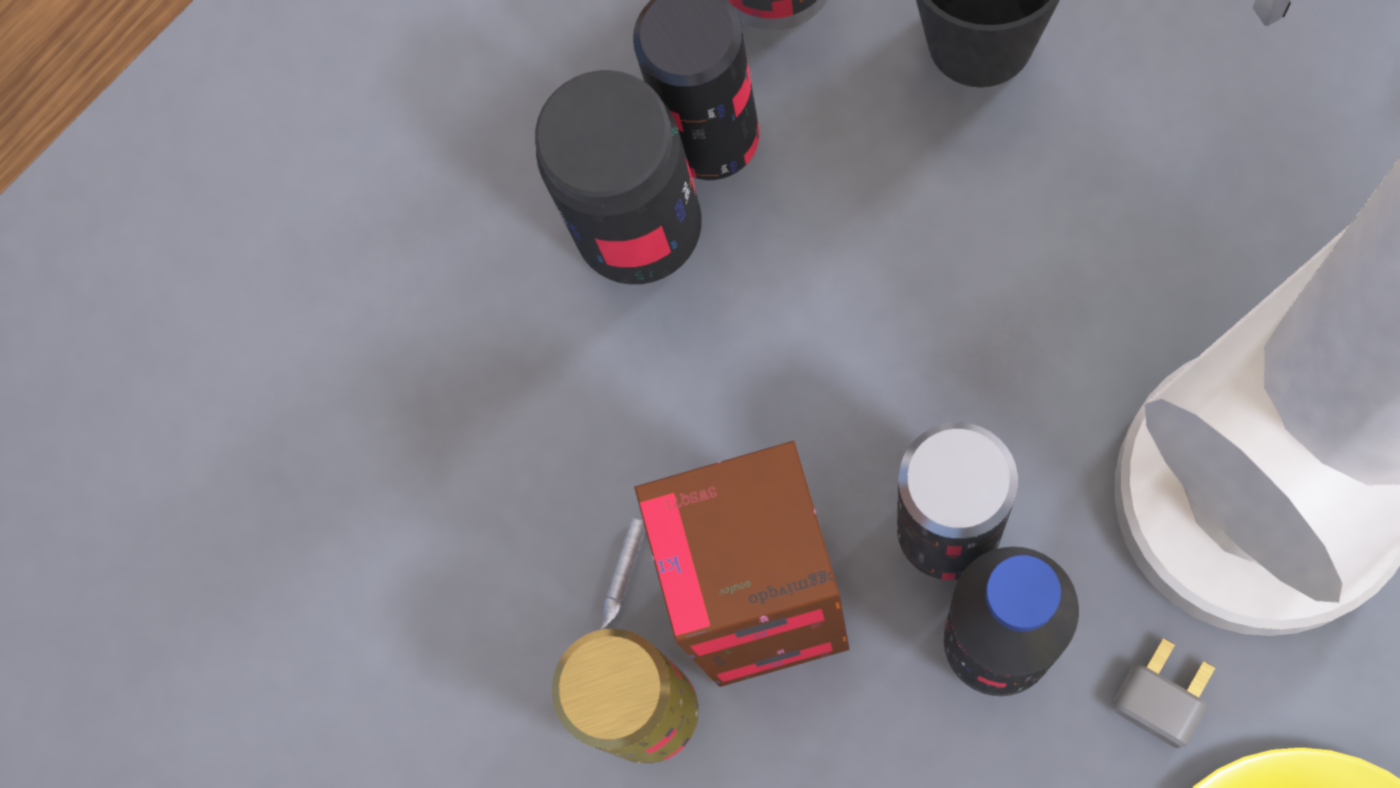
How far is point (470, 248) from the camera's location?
1.006 m

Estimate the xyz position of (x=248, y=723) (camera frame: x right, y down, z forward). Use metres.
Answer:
(-0.236, 0.172, 0.953)

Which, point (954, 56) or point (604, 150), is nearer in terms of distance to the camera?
point (604, 150)

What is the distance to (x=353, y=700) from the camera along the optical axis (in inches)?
37.43

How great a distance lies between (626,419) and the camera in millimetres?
973

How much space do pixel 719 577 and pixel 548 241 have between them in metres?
0.316

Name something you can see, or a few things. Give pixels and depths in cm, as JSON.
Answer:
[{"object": "can", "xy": [954, 498], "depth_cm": 81.0}]

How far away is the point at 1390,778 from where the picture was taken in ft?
2.854

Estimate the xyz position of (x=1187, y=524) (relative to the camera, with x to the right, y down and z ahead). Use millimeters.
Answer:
(239, 64, 896)

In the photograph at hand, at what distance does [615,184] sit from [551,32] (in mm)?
207

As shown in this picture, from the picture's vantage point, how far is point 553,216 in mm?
1006

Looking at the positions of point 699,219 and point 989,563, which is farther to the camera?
point 699,219

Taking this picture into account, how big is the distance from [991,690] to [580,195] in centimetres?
31.3

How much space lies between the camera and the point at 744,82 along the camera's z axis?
914 mm

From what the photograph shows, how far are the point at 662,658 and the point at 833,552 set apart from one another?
164mm

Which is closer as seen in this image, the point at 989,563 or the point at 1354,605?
the point at 989,563

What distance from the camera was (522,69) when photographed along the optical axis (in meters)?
1.030

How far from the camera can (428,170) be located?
102.0 centimetres
